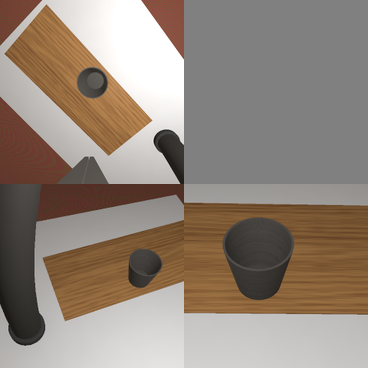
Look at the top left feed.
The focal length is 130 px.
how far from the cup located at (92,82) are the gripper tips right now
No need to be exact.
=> About 36 centimetres.
